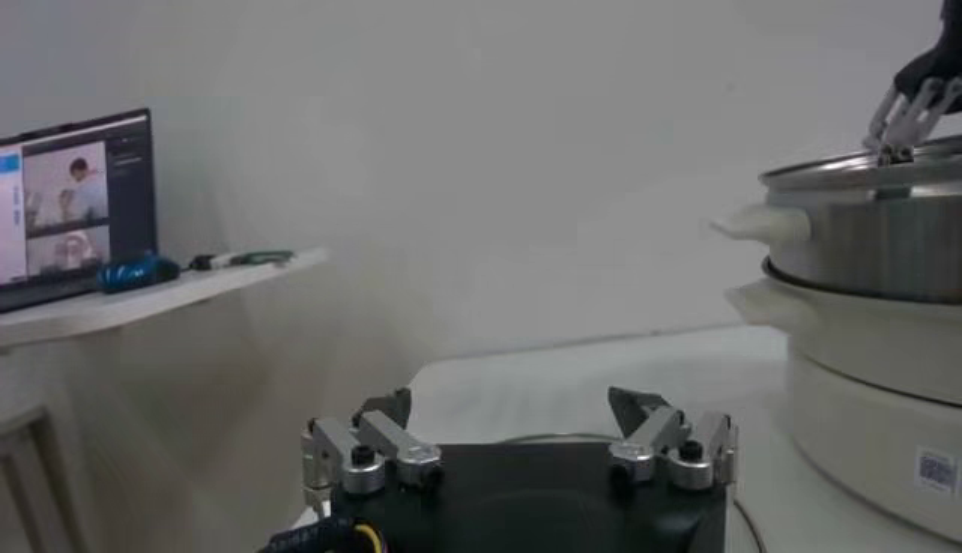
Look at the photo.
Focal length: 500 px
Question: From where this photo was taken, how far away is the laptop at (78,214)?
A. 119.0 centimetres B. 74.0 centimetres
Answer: B

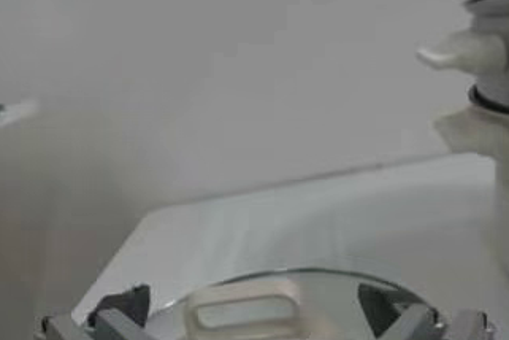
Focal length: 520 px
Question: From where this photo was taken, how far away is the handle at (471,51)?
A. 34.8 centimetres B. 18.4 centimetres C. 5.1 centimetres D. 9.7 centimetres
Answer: A

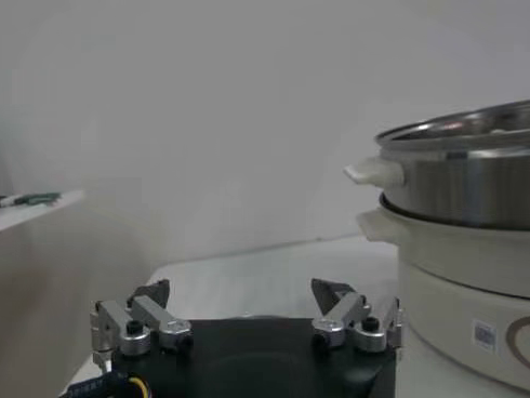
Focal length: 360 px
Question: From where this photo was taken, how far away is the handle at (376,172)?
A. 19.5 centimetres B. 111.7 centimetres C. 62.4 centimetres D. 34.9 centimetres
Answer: D

